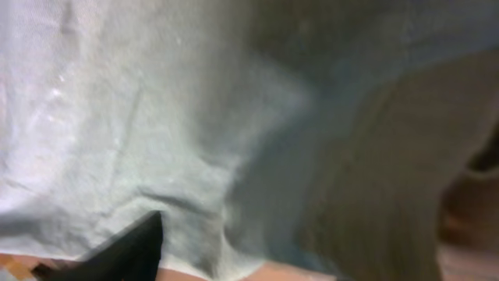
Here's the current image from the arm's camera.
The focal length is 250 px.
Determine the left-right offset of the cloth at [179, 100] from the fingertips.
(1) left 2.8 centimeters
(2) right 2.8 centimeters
1
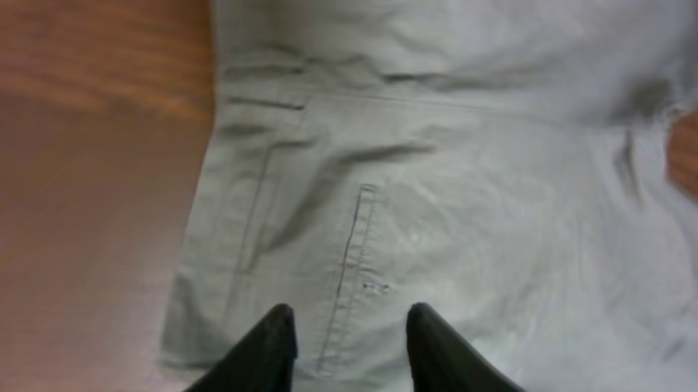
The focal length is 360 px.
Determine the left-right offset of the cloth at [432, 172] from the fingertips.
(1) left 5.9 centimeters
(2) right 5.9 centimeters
2
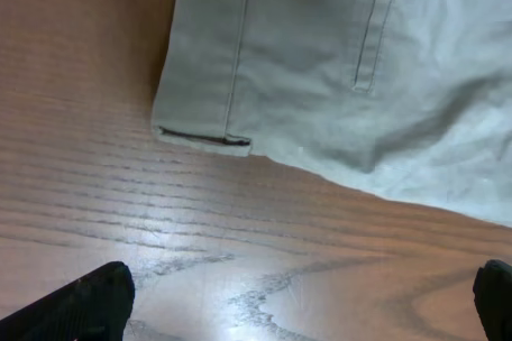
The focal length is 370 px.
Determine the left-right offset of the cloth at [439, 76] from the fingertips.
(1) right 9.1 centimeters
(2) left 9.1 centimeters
1
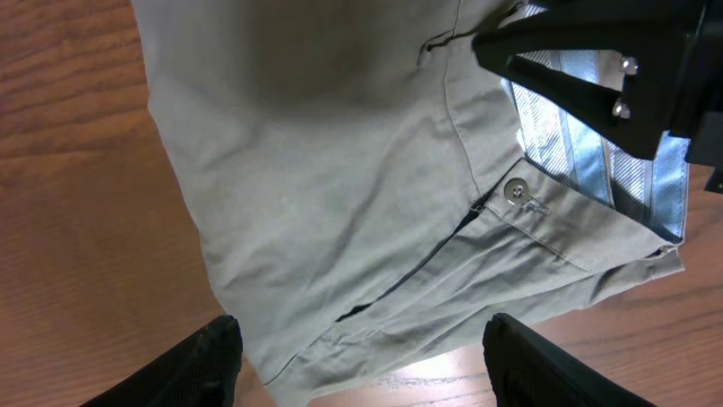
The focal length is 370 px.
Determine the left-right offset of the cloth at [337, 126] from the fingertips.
Left 1.3 centimeters.
